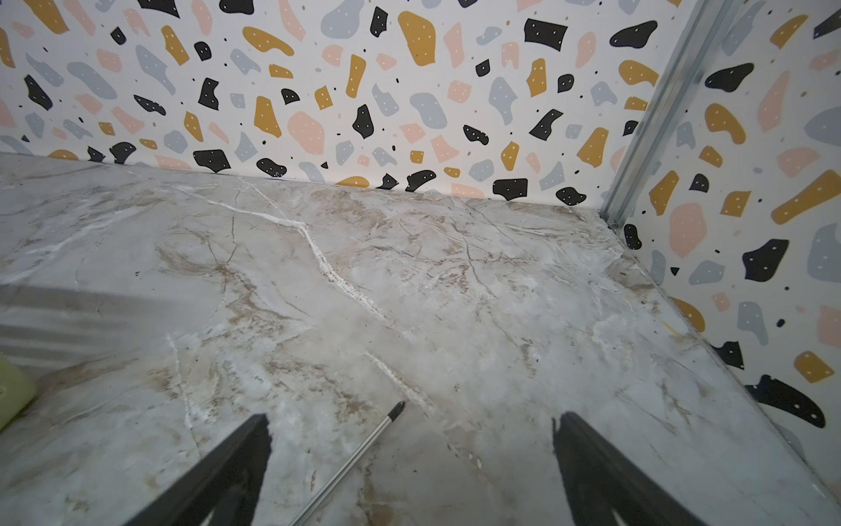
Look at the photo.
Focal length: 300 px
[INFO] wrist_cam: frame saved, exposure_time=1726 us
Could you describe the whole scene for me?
A marble-patterned surface with grey, white and brown veining is enclosed by white panels covered in terrazzo-style shapes in black, mustard, pink and grey-blue. A thin metal rod with a dark tip lies on the surface between two blurry dark gripper fingers. Part of a yellowish-green object shows at the left edge.
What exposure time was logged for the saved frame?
1726 us
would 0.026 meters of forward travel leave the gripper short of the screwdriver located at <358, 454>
yep
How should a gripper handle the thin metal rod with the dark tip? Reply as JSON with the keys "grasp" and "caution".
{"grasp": "close the fingers across the narrow shaft, from either side", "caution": "the shaft is thin and smooth, so grip firmly and keep the dark tip from hitting anything"}
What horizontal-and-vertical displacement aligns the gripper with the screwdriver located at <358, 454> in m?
left: 0.031 meters, down: 0.092 meters
